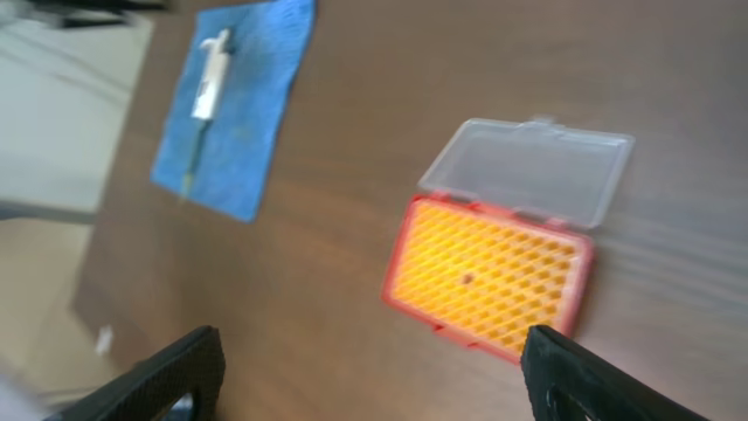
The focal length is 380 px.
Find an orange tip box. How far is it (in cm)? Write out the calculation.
Location: (492, 256)
Endpoints: (414, 197), (592, 256)
Apparent size = √((592 - 414)² + (256 - 197)²) = 188 px
Physical size ≈ 12.3 cm
Distance = focal length × physical size / apparent size = 380 × 12.3 / 188 = 24.9 cm
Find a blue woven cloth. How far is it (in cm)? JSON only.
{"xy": [271, 25], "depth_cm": 53.7}
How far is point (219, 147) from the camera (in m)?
0.562
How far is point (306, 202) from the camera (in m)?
0.441
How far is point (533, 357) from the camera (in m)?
0.097
